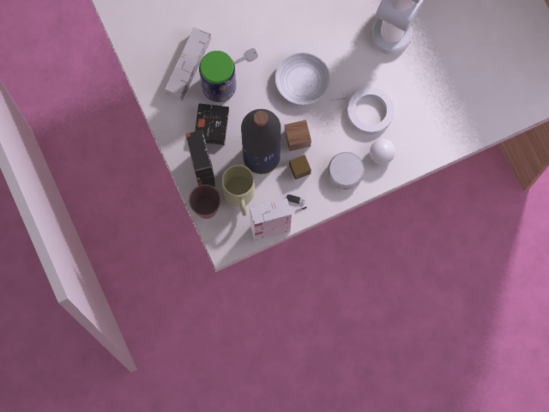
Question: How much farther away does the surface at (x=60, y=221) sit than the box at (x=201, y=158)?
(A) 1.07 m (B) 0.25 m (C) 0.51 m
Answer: (C)

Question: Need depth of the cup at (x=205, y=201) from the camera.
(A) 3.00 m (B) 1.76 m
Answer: (A)

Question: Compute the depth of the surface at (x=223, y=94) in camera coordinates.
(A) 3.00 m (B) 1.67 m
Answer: (A)

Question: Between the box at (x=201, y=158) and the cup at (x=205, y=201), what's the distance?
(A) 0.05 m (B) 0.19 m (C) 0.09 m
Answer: (B)

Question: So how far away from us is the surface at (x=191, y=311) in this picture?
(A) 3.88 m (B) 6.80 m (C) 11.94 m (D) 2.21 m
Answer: (A)

